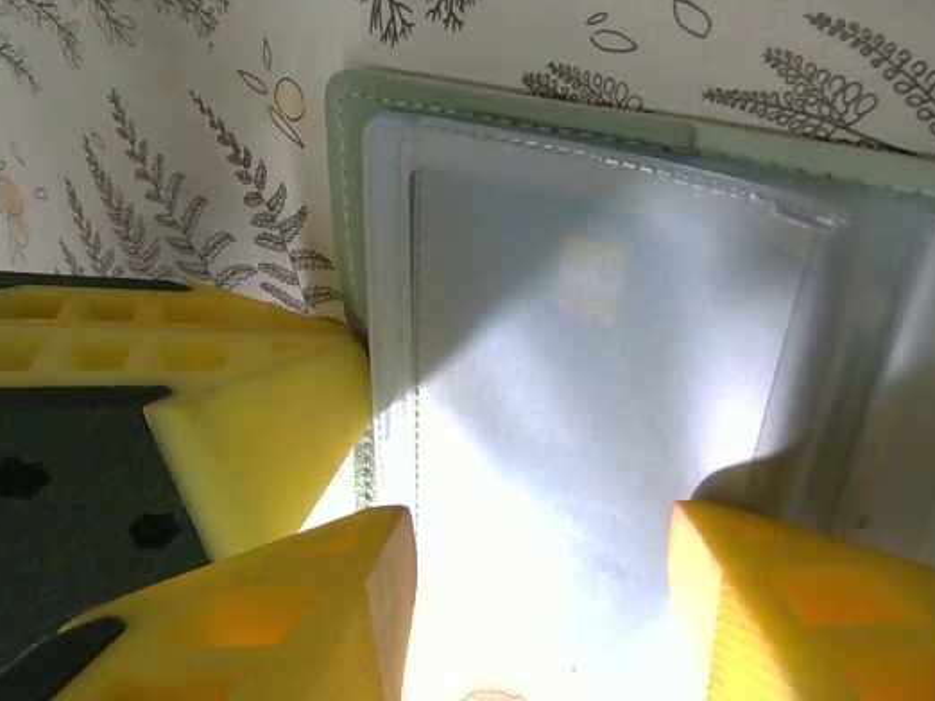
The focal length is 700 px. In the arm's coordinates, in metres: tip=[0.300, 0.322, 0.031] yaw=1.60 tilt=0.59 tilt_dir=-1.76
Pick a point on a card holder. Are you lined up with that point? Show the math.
Card holder: at (495, 110)
Where the gripper would land: (585, 493)
Gap right in the image ≈ -0.017 m
Gap up in the image ≈ 0.054 m
Image right, in the arm's axes = (cos(yaw), sin(yaw)) = (cos(1.60), sin(1.60)) = (-0.029, 1.000)
Image up, in the arm's axes = (-sin(yaw), cos(yaw)) = (-1.000, -0.029)
Move = gap right × image right + gap up × image up = -0.017 × (-0.029, 1.000) + 0.054 × (-1.000, -0.029) = (-0.054, -0.019) m
Goal = tip + move = (0.300, 0.322) + (-0.054, -0.019) = (0.246, 0.303) m
Length of the move = √((-0.054)² + (-0.019)²) = 0.057 m
Lined up (within 0.02 m)? 0.057 ≥ 0.02, so no
